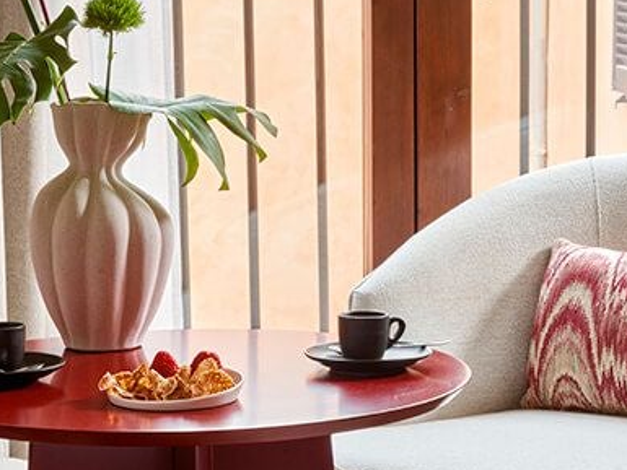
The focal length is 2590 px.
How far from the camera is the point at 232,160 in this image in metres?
5.90

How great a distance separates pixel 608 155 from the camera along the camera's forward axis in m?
5.34

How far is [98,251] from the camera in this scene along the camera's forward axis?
3.84m

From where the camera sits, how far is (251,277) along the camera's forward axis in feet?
19.6

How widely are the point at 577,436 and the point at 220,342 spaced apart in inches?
23.5

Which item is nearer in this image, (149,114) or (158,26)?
(149,114)

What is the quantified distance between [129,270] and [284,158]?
198 cm

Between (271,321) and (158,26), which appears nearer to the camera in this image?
(158,26)

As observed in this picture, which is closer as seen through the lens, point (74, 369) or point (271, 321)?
point (74, 369)

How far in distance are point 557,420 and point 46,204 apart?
1041 millimetres

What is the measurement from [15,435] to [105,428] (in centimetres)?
12

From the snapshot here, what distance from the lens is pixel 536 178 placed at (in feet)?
16.2

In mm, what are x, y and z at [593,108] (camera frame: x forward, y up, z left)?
(5705, 279, -615)

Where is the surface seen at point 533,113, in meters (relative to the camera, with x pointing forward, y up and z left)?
(5.64, 0.27, -0.48)

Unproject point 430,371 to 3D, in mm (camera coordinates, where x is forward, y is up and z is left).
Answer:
(3730, -197, -169)

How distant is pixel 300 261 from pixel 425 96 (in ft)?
2.30

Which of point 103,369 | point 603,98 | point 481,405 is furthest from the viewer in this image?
point 603,98

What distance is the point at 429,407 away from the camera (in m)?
3.38

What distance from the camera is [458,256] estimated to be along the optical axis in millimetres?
4655

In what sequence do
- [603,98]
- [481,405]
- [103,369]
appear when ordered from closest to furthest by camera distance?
[103,369], [481,405], [603,98]

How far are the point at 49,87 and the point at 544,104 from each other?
2078 mm

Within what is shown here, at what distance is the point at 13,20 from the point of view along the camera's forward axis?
4.96m

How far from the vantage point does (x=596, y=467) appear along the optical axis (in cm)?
385
